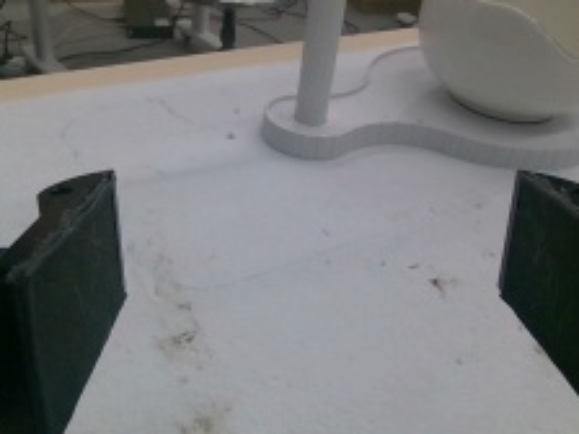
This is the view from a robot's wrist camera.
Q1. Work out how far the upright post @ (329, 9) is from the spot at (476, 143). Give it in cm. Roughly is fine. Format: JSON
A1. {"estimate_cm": 12}

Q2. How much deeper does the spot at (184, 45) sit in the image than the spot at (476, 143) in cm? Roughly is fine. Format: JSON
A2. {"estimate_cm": 174}

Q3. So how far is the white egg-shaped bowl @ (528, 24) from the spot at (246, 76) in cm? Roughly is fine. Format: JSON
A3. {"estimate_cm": 19}

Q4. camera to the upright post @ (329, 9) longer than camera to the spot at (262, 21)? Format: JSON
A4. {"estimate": false}

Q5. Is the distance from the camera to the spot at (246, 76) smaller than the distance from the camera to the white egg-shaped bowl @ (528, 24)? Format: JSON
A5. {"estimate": false}

